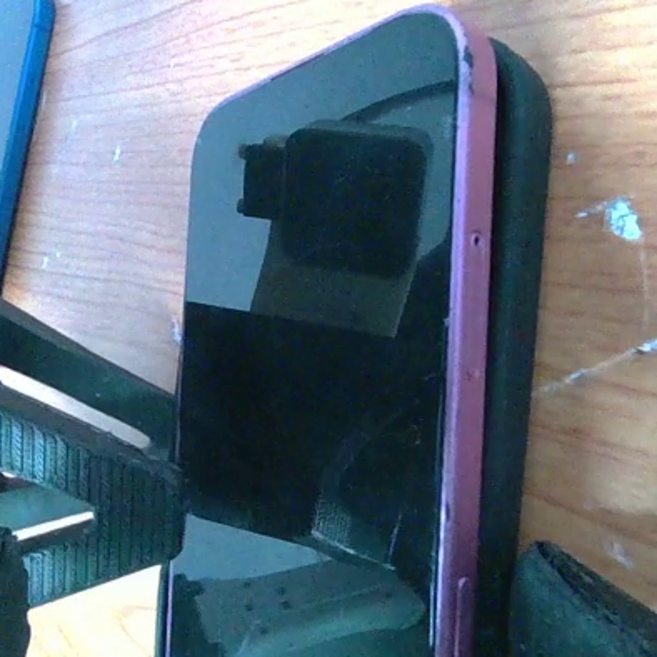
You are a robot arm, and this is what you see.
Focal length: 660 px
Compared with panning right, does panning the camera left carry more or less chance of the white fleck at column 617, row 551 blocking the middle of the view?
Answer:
less
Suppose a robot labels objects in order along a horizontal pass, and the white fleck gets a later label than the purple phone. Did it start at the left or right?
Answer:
left
